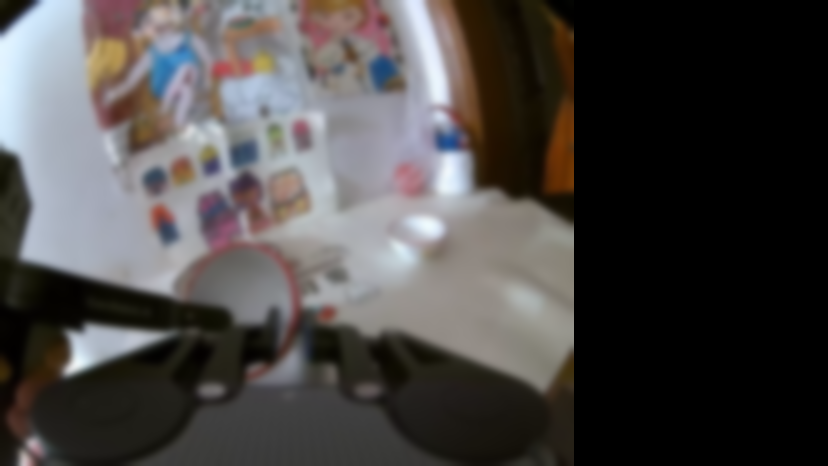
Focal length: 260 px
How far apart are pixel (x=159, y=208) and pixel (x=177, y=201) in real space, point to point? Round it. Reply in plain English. I'd say 0.04 metres.
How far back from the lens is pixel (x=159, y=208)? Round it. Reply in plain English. Close to 0.45 metres.
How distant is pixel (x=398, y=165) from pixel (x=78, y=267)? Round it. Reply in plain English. Around 0.74 metres, point to point.
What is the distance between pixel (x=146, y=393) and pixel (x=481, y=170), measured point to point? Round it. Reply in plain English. Roughly 0.72 metres.
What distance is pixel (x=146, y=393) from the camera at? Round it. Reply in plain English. Maybe 0.05 metres.
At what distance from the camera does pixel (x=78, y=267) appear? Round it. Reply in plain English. Roughly 0.43 metres.
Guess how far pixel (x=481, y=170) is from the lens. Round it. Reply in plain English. About 0.51 metres from the camera.
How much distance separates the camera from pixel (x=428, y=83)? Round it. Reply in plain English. That's 0.53 metres.
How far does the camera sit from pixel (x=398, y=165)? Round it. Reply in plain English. The camera is 0.55 metres from pixel (x=398, y=165).
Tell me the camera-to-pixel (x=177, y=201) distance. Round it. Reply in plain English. That's 0.46 metres.
